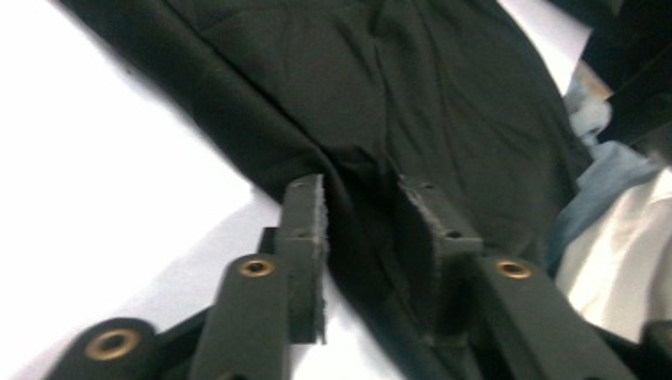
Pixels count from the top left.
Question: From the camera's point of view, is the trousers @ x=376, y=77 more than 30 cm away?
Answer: no

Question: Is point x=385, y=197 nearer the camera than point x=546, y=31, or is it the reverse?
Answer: point x=385, y=197

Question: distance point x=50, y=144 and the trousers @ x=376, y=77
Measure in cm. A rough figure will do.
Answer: approx. 10 cm

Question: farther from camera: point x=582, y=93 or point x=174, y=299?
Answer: point x=582, y=93

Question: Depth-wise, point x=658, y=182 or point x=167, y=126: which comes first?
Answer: point x=167, y=126

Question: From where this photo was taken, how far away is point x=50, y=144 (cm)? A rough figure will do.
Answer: approx. 9 cm

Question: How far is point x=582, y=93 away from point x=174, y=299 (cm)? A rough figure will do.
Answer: approx. 38 cm

